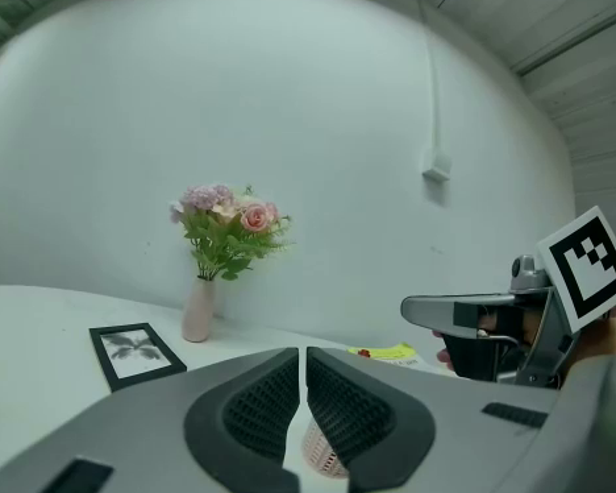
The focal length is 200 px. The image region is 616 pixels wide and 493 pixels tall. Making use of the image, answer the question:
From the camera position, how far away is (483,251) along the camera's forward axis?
0.664 metres

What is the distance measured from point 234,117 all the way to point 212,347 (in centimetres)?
57.6

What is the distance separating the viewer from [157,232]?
444 millimetres

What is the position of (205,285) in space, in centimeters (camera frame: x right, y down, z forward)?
(-19.3, 7.3, 34.6)

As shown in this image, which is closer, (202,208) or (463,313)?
(463,313)

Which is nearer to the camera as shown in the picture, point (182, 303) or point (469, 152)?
point (182, 303)

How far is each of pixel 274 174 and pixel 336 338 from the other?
48.3 cm

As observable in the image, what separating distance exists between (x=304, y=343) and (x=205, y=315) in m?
0.261

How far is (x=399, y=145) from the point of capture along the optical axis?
0.574 metres

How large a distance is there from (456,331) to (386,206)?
0.483 meters

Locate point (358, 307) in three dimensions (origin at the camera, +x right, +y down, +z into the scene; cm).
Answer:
(14.6, 17.6, 54.8)

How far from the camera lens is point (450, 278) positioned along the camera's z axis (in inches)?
24.47

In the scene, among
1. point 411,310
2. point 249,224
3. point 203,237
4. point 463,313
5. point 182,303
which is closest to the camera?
point 463,313

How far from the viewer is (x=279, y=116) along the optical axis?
0.500 m

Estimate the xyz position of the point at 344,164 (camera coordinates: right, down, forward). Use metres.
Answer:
(0.102, -0.232, 0.535)

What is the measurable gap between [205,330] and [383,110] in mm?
797

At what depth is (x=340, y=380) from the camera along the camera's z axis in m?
0.076

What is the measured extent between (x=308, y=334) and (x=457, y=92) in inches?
46.17

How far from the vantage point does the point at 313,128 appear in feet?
1.700

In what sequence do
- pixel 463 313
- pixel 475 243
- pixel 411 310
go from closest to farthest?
pixel 463 313, pixel 411 310, pixel 475 243

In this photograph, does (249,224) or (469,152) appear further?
(469,152)

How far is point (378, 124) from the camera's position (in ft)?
1.833

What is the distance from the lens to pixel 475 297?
127mm
